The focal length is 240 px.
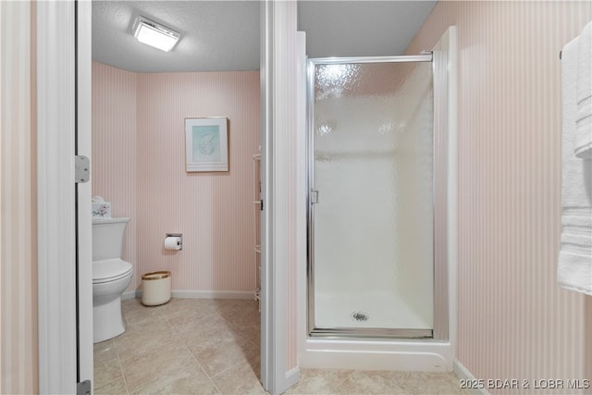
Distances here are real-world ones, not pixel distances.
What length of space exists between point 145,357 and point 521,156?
7.45ft

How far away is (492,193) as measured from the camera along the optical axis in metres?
1.11

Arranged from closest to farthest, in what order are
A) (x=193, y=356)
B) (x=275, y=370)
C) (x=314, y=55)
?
(x=275, y=370) < (x=193, y=356) < (x=314, y=55)

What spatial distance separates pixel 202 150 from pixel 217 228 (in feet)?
2.68

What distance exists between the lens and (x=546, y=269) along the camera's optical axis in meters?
0.87

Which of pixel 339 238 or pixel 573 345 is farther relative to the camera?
pixel 339 238

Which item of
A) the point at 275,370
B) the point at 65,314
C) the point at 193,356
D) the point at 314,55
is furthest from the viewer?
the point at 314,55

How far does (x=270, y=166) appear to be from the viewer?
122 cm

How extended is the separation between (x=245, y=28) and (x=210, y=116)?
91cm

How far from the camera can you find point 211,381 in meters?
1.30

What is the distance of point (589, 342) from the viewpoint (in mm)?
746

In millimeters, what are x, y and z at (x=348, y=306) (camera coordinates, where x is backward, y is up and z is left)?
(-1638, -754, -361)

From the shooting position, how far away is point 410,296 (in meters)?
1.59

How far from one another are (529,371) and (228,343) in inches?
62.6

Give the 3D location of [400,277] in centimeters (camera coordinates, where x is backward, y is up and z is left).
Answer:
(-163, -55, -71)

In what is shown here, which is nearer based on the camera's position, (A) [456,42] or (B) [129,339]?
(A) [456,42]

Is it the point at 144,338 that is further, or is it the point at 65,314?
the point at 144,338

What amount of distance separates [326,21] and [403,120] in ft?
3.05

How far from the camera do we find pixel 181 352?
1.55 m

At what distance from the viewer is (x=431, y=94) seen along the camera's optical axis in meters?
1.48

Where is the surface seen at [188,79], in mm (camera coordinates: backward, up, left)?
(-2426, 1211, 1102)

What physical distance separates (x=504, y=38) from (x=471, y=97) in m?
0.28

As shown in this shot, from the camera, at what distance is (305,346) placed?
1.40 metres
